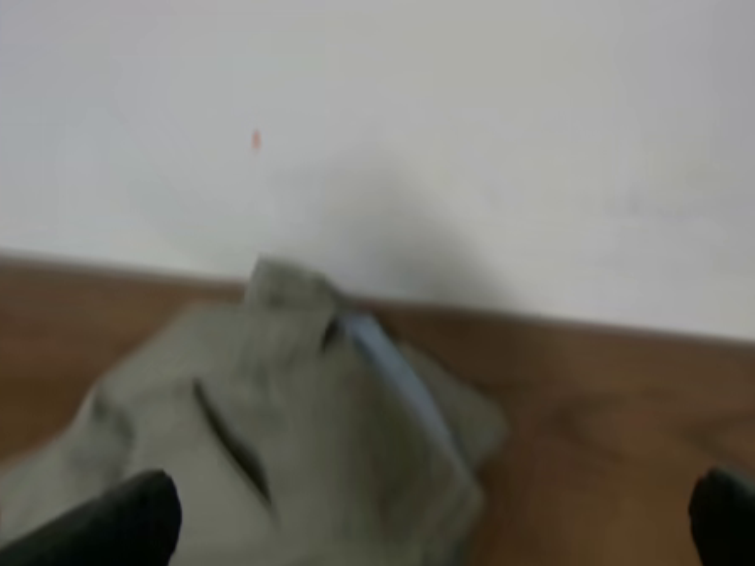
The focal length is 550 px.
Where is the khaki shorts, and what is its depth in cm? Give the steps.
Location: (258, 455)
Edges: (85, 398), (482, 499)
Size in pixels = sqrt((482 - 85)^2 + (499 - 398)^2) = 410 px
Physical size ≈ 25.3 cm
Depth = focal length * physical size / size in pixels = 550 * 25.3 / 410 = 33.9 cm
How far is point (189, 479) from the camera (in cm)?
32.4
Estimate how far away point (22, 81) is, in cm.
38.4
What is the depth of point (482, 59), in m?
0.334
